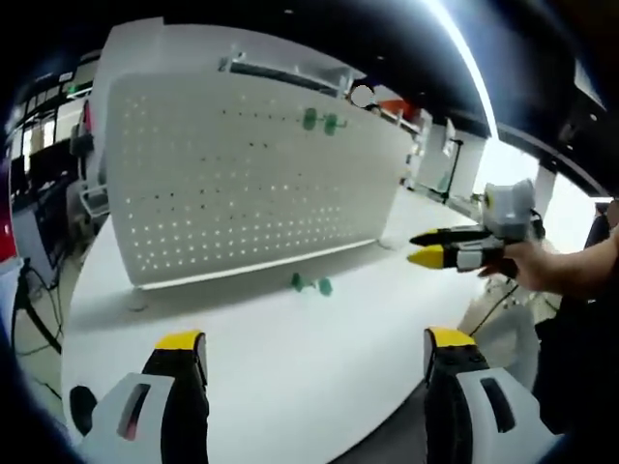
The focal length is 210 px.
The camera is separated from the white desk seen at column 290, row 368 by 9.8 in.
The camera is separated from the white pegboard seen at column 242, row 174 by 12.5 in.
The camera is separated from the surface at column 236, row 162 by 11.8 in.
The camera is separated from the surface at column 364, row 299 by 16.1 in.
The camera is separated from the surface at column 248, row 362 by 9.6 in.
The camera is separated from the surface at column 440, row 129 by 157.8 in.
